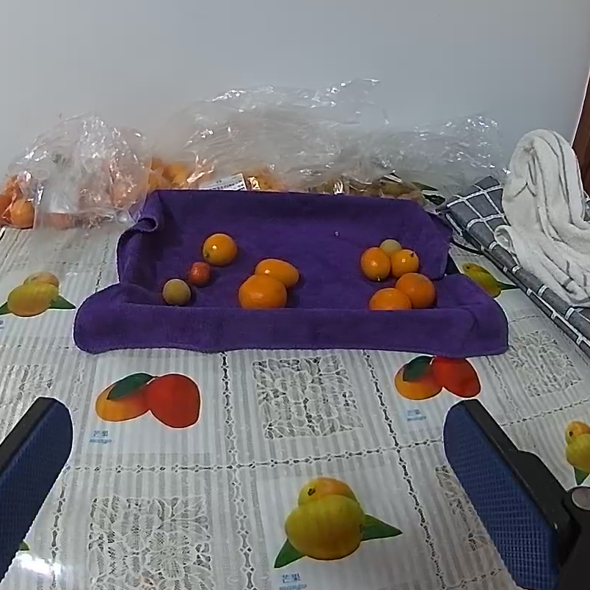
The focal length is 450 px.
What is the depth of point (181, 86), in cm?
56.9
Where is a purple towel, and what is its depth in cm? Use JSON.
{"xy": [316, 232], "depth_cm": 52.9}
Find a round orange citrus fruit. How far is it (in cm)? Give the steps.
Location: (259, 289)
Edges: (238, 291), (286, 291)
Size in the image = 286 - 238 = 48 px
Physical size ~ 4.2 cm
Distance from the camera = focal length * physical size / size in the image = 450 * 4.2 / 48 = 39.4 cm
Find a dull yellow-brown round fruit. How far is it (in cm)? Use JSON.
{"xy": [177, 292], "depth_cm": 41.2}
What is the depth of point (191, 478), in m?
0.288
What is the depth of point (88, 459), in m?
0.292
